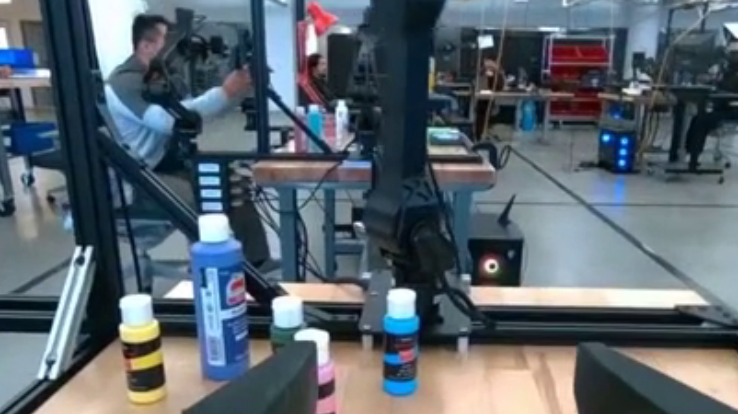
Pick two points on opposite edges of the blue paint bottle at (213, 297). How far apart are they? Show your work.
Physical size ≈ 4.7 cm
Endpoints: (195, 299), (245, 295)
Size in pixels = √((245 - 195)² + (299 - 295)²) = 50 px
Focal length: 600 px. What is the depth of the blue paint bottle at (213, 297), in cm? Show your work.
Distance from the camera = focal length × physical size / size in pixels = 600 × 4.7 / 50 = 56.4 cm
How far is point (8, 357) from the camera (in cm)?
244.5
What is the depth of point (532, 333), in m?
0.685
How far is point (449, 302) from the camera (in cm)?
72.0
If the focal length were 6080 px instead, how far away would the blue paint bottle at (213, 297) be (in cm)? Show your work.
Distance from the camera = focal length × physical size / size in pixels = 6080 × 4.7 / 50 = 571.5 cm
